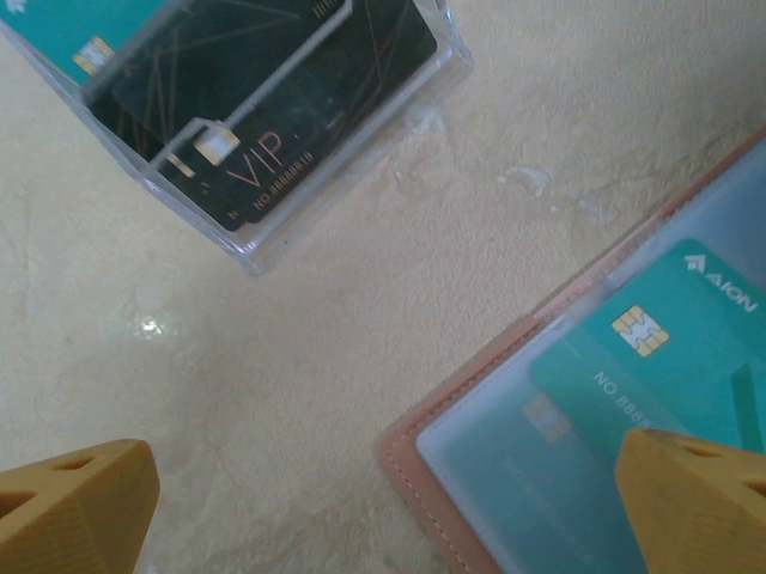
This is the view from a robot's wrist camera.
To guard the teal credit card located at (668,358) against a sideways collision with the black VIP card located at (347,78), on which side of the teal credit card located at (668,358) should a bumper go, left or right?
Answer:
left
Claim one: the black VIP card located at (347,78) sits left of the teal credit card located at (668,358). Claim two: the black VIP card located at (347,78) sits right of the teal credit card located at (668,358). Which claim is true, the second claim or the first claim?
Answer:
the first claim
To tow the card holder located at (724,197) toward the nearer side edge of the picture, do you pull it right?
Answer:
yes
